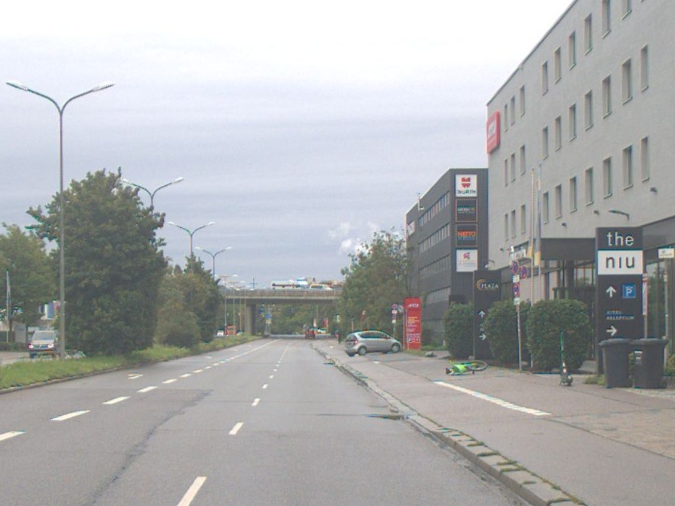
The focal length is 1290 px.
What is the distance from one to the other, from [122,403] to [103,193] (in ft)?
98.7

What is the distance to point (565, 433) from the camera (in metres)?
17.8

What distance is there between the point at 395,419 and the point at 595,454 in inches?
367

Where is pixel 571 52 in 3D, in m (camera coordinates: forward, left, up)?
(60.05, -10.71, 8.75)

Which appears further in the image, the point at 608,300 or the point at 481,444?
the point at 608,300

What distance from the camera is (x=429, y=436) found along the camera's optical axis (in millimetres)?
19742

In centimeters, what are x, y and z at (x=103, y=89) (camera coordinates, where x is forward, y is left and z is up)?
(4908, 891, 590)

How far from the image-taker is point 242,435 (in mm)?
19373

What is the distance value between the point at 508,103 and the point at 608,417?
5764 centimetres

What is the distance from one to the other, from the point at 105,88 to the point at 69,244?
381 inches

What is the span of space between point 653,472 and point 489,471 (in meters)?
2.52

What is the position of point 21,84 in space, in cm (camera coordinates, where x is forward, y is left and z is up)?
(4856, 1192, 603)

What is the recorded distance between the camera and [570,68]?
198ft

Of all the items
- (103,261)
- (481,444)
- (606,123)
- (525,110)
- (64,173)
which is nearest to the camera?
(481,444)

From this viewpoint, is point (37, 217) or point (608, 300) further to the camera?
point (37, 217)

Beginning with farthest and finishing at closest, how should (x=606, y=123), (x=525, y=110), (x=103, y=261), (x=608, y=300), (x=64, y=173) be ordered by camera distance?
1. (x=525, y=110)
2. (x=103, y=261)
3. (x=606, y=123)
4. (x=64, y=173)
5. (x=608, y=300)

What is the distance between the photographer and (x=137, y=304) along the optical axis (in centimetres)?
5660

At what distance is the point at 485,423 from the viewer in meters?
21.0

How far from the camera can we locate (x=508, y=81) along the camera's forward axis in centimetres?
7683

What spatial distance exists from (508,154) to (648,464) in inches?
2543

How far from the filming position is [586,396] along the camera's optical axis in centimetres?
2646

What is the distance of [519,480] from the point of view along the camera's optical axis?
13082mm
